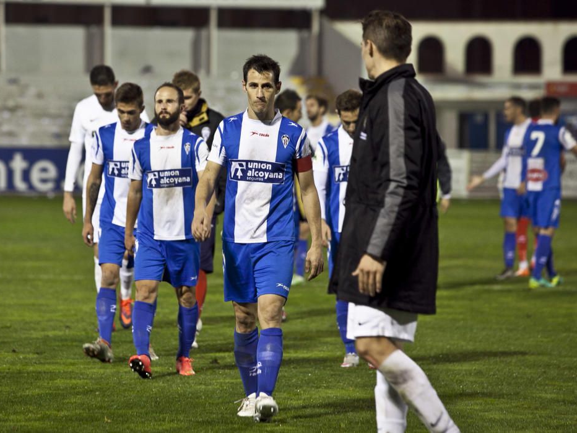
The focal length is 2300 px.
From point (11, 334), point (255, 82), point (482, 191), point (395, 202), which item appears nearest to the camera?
point (395, 202)

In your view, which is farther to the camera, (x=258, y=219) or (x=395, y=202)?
(x=258, y=219)

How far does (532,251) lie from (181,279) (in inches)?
866

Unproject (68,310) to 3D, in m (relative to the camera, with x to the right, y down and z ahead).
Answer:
(-2.11, 0.90, 22.04)

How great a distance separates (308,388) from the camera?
573 inches

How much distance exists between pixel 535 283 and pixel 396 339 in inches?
693

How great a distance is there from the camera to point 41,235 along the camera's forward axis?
131ft

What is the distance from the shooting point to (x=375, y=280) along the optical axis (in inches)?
365

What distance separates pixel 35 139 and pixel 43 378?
6108 centimetres

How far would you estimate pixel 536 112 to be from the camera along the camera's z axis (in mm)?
29165

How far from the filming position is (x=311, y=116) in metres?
27.5

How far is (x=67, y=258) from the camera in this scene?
3269 cm

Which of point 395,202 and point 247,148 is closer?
point 395,202

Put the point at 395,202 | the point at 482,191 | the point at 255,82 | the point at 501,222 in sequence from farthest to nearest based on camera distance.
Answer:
the point at 482,191 > the point at 501,222 > the point at 255,82 > the point at 395,202

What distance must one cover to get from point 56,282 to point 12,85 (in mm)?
52242

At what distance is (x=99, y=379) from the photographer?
15.0 meters

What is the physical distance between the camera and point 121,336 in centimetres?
1899

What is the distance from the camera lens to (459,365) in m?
16.5

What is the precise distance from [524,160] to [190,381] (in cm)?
1434

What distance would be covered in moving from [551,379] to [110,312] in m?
3.18

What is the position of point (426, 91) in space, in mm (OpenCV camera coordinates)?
(576, -520, 9622)

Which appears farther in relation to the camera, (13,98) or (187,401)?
(13,98)

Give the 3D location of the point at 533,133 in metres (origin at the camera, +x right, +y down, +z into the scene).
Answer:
(3.02, -1.02, 28.33)
